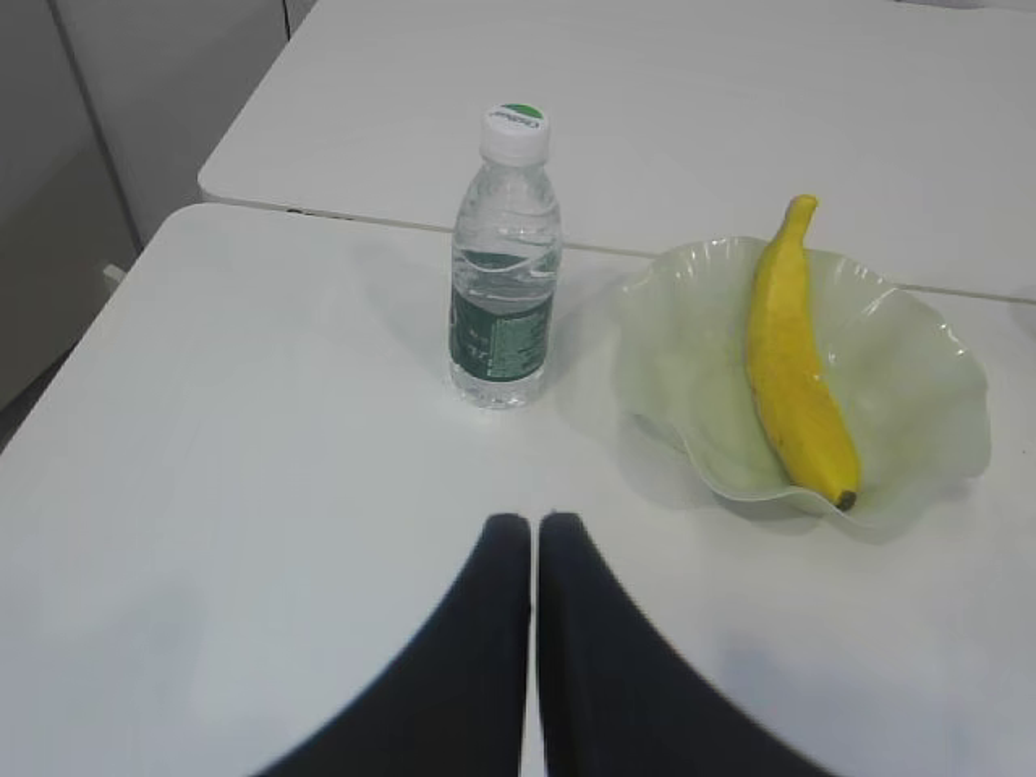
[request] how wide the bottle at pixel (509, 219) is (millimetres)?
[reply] 55
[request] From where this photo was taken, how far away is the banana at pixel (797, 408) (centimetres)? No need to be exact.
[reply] 44
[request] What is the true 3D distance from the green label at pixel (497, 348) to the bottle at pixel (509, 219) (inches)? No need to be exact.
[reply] 3
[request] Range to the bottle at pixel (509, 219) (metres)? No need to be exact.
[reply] 0.39
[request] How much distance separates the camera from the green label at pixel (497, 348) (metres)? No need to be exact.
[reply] 0.43
